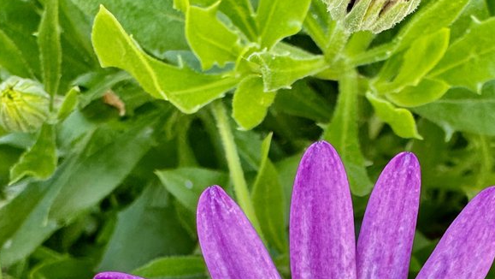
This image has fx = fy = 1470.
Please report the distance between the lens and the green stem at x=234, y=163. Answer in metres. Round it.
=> 0.17 m
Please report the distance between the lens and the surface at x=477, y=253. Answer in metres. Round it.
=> 0.15 m
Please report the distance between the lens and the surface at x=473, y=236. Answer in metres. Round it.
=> 0.15 m
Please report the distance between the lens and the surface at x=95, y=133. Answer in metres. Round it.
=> 0.18 m
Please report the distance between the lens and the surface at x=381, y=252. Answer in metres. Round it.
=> 0.15 m
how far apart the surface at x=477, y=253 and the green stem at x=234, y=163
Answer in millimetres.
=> 38 mm
